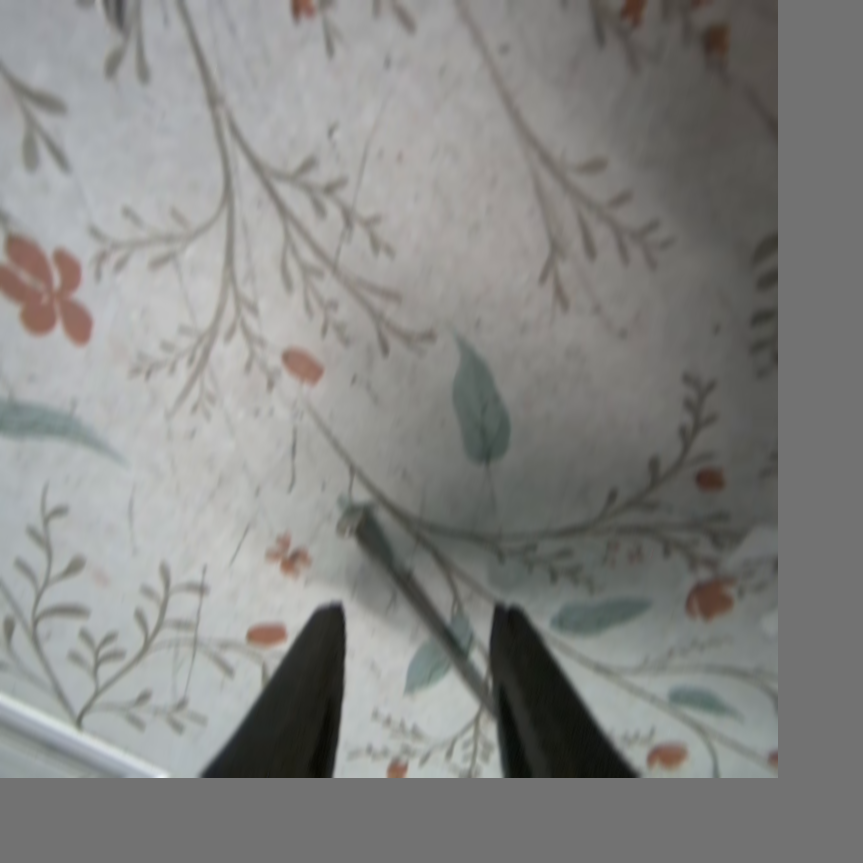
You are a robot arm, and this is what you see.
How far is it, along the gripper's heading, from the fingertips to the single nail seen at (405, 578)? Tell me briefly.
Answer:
Roughly 0.5 inches.
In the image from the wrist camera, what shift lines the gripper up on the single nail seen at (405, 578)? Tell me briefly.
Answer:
About 0.2 inches left and 0.0 inches up.
